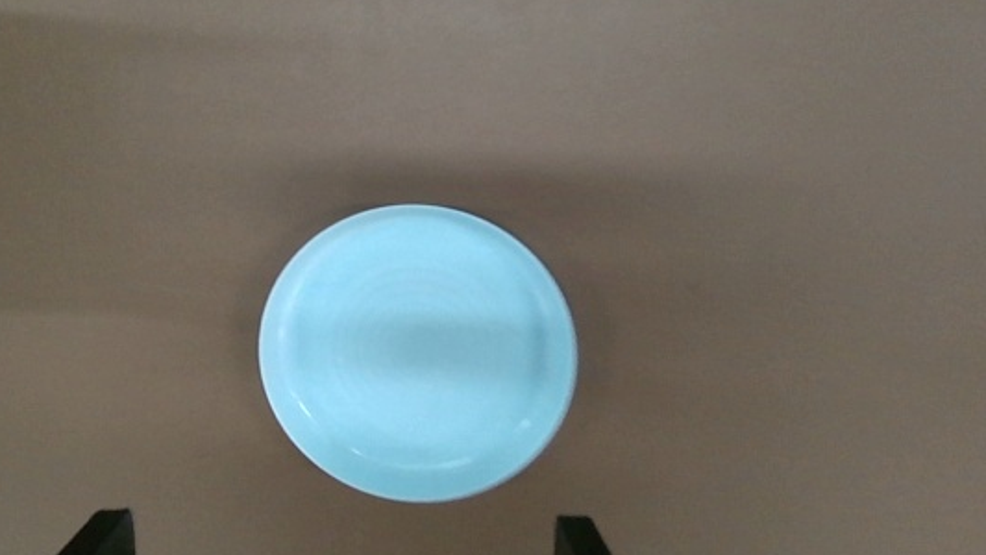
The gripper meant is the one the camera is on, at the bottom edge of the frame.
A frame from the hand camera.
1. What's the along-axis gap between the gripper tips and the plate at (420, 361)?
0.261 meters
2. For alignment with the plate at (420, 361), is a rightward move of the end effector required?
Yes
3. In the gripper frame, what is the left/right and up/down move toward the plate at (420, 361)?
Right by 0.026 meters, then down by 0.023 meters
